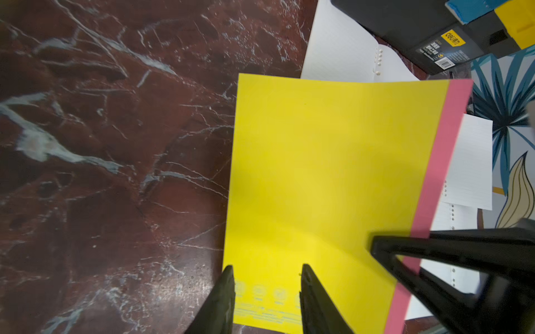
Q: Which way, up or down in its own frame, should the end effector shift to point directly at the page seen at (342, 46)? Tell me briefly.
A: The gripper should go up.
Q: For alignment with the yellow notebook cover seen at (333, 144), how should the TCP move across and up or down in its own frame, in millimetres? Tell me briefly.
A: Shift 51 millimetres right and 37 millimetres up.
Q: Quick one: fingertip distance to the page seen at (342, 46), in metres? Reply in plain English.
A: Straight-line range from the fingertips to the page seen at (342, 46): 0.349 metres.
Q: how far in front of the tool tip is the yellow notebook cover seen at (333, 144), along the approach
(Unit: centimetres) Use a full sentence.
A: The forward distance from the fingertips along the gripper's axis to the yellow notebook cover seen at (333, 144) is 7.2 centimetres.
